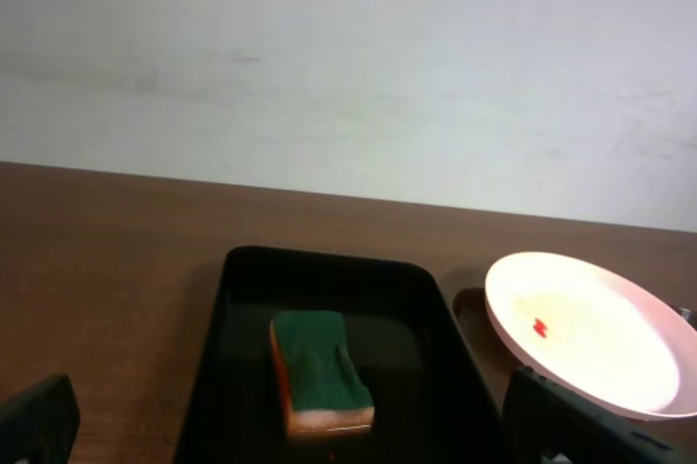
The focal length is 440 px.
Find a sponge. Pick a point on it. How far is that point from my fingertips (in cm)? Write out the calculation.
Where the fingertips would meet: at (290, 395), depth ≈ 9.5 cm
Sponge: at (327, 401), depth ≈ 28.7 cm
Ahead = object depth − fingertip depth = 28.7 − 9.5 = 19.2 cm
Right of the fingertips ≈ 2.2 cm
Down from the fingertips ≈ 7.2 cm
Straight-line distance = √(ahead² + right² + down²) = √(19.2² + 2.2² + 7.2²) = 20.6 cm
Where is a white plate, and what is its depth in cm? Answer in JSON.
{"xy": [582, 325], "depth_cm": 41.0}
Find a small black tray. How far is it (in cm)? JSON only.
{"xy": [434, 439], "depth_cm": 29.2}
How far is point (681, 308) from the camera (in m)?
0.484
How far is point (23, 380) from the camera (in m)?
0.292
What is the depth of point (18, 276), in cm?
38.8
